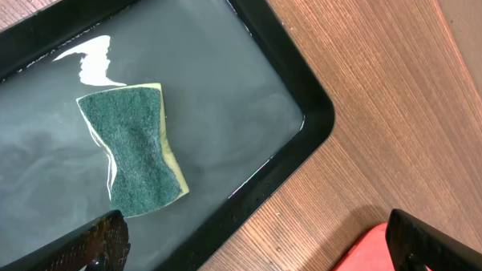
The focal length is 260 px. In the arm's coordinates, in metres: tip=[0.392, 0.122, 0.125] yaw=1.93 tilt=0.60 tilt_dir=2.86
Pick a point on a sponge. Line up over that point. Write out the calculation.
Sponge: pixel (122, 111)
Going straight down, the gripper lands at: (195, 173)
Gap right in the image ≈ -0.054 m
Gap up in the image ≈ 0.048 m
Image right, in the arm's axes = (cos(yaw), sin(yaw)) = (cos(1.93), sin(1.93)) = (-0.352, 0.936)
Image up, in the arm's axes = (-sin(yaw), cos(yaw)) = (-0.936, -0.352)
Move = gap right × image right + gap up × image up = -0.054 × (-0.352, 0.936) + 0.048 × (-0.936, -0.352) = (-0.026, -0.067) m
Target = tip + move = (0.392, 0.122) + (-0.026, -0.067) = (0.366, 0.055) m
Length of the move = √((-0.026)² + (-0.067)²) = 0.072 m
Lined up already (within 0.02 m)? 0.072 ≥ 0.02, so no
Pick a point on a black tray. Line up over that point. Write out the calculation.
Black tray: pixel (34, 39)
Going straight down, the gripper lands at: (195, 173)
Gap right in the image ≈ -0.105 m
Gap up in the image ≈ 0.091 m
Image right, in the arm's axes = (cos(yaw), sin(yaw)) = (cos(1.93), sin(1.93)) = (-0.352, 0.936)
Image up, in the arm's axes = (-sin(yaw), cos(yaw)) = (-0.936, -0.352)
Move = gap right × image right + gap up × image up = -0.105 × (-0.352, 0.936) + 0.091 × (-0.936, -0.352) = (-0.048, -0.130) m
Target = tip + move = (0.392, 0.122) + (-0.048, -0.130) = (0.344, -0.008) m
Length of the move = √((-0.048)² + (-0.130)²) = 0.139 m
Lined up already (within 0.02 m)? 0.139 ≥ 0.02, so no
